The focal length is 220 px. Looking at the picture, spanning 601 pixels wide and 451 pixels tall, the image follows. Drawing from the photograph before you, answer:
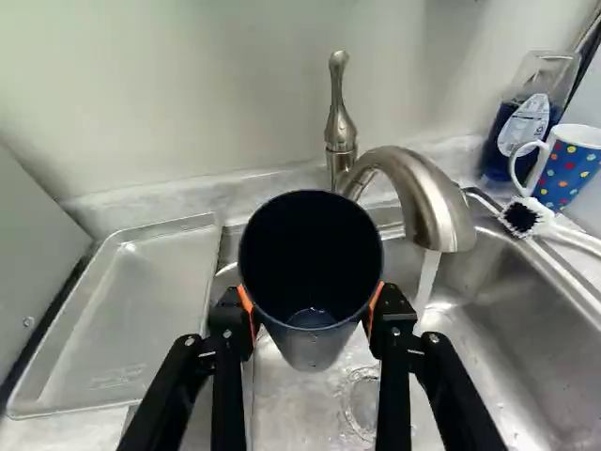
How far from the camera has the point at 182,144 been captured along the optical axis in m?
0.399

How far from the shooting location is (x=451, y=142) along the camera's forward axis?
45.3cm

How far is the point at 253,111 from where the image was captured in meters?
0.379

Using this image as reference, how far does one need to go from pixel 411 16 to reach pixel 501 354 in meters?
0.590

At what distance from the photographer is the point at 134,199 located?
42.9cm

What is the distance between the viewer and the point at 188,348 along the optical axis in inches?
4.54

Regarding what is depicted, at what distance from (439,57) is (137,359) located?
63.4 cm

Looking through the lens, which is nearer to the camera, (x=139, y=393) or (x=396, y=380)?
(x=396, y=380)

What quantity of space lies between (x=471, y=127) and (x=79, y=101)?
2.281 ft

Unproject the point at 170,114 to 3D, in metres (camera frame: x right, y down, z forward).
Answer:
(-0.227, -0.197, 0.365)

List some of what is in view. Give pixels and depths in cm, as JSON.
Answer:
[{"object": "tray", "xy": [117, 320], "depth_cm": 33.9}, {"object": "sink", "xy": [498, 329], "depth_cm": 42.5}, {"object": "spotted mug", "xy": [565, 169], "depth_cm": 33.5}, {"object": "cup", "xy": [310, 258], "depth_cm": 16.6}, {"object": "soap bottle", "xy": [516, 132], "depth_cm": 38.5}, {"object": "brush", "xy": [526, 216], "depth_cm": 35.7}]

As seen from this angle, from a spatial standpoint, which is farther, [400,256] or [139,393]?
[400,256]

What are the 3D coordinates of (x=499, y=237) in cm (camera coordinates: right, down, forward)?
(33.2, 0.4, 38.9)

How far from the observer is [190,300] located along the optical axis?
344 mm

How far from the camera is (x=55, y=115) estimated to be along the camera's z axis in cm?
34.0

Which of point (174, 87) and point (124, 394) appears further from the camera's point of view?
point (174, 87)

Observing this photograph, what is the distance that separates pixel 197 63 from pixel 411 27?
1.059ft

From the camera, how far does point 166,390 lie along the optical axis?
0.095m
